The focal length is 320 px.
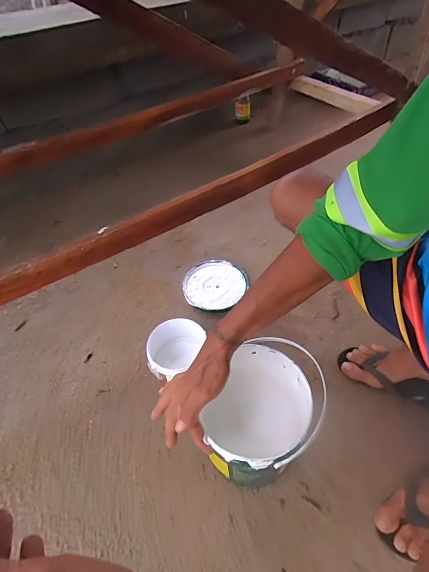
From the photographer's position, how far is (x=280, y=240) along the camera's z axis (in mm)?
998

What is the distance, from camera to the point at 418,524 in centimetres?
50.0

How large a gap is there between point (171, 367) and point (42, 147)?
736 millimetres

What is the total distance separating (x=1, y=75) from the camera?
2.877 feet

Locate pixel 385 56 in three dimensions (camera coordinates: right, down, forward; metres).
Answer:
(1.066, -1.437, 2.024)

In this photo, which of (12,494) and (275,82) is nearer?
(12,494)

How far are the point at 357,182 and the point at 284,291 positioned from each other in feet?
0.47

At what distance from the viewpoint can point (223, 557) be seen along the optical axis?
1.680 ft

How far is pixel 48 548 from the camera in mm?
522

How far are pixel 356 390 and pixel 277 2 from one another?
2.457 feet

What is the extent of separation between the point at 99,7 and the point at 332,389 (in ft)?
3.23

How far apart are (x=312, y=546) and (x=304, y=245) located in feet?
1.60

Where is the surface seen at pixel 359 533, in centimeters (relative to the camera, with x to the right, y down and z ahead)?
(23.6, 40.2, 52.7)

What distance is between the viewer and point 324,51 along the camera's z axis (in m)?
0.66

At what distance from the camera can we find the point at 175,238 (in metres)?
1.00

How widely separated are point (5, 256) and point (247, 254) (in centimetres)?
72.3

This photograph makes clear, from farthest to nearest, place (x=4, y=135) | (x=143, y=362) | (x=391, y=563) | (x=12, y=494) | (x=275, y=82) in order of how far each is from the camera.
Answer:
1. (x=275, y=82)
2. (x=4, y=135)
3. (x=143, y=362)
4. (x=12, y=494)
5. (x=391, y=563)

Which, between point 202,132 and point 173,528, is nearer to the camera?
point 173,528

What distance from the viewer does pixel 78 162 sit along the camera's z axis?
105.6cm

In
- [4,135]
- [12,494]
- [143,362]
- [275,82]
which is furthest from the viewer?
[275,82]

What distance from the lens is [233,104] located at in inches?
57.08

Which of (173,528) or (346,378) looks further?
(346,378)

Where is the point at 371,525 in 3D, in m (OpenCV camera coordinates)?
(0.258, 0.394, 0.533)
